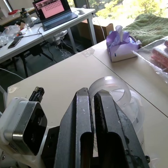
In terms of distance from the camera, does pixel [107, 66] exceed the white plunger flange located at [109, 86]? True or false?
True
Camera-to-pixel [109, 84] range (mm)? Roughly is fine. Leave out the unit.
104
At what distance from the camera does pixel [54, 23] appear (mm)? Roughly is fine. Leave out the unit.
1225
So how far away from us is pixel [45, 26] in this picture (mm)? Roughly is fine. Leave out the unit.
1250
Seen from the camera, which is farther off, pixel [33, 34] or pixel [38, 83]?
pixel [33, 34]
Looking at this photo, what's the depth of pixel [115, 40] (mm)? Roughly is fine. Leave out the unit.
445
